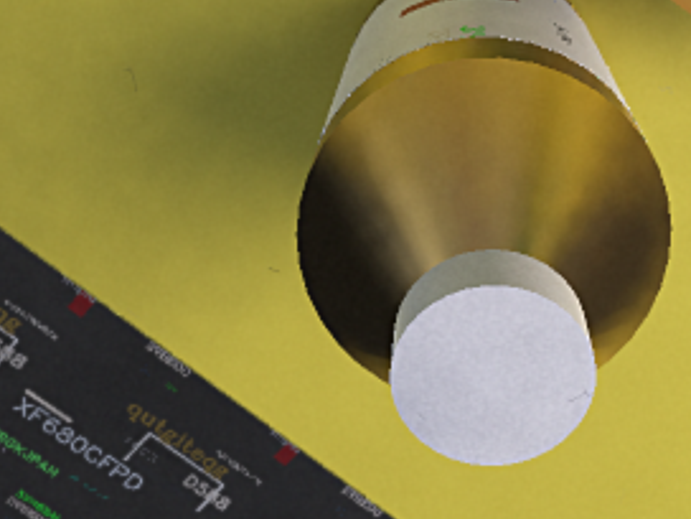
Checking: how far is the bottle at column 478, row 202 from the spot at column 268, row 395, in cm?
19.4 centimetres
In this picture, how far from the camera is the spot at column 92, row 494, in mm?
1302 millimetres
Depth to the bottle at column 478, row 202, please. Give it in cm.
17.4 centimetres
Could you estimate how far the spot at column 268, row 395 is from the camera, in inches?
14.0 inches
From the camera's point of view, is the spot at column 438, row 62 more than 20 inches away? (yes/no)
no
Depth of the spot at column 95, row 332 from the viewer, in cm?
121.5 centimetres
